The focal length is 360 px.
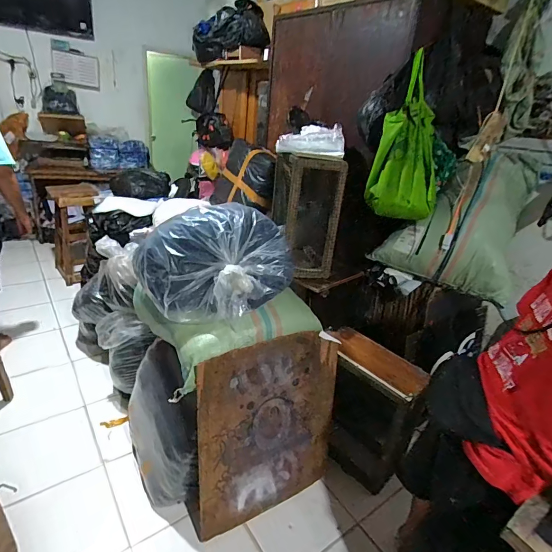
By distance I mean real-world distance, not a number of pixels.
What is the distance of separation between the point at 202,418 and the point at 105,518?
69.8 cm

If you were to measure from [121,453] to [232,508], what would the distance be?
638 millimetres

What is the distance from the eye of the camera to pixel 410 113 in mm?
1672

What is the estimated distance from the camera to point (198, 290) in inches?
49.54

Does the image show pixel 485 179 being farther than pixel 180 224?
Yes

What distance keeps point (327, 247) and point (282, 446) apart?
36.11 inches

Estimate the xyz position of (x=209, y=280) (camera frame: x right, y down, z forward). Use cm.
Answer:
(-22.8, 1.7, 124.4)

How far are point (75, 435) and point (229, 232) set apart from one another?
53.42 inches

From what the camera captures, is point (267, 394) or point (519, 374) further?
point (267, 394)

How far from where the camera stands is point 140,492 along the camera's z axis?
1.55m

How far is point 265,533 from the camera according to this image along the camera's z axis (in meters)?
1.46

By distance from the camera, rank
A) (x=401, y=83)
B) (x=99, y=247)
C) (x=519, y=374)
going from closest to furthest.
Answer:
(x=519, y=374)
(x=401, y=83)
(x=99, y=247)

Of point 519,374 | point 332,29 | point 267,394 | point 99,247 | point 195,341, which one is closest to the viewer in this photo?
point 519,374

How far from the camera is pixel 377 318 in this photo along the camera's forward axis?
6.940 feet

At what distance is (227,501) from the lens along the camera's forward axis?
138.9 cm

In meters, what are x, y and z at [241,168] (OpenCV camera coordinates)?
(-0.229, -0.720, 2.427)

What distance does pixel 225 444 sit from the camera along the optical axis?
1.31 m

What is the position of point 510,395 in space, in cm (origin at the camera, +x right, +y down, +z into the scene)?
(51.8, 26.4, 80.5)

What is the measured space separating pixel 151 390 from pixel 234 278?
28.69 inches

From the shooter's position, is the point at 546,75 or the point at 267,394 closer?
the point at 267,394

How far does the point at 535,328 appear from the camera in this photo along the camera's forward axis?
82.2 cm

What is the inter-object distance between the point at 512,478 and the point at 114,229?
2434 mm

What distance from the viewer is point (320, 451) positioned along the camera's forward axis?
1.65 m
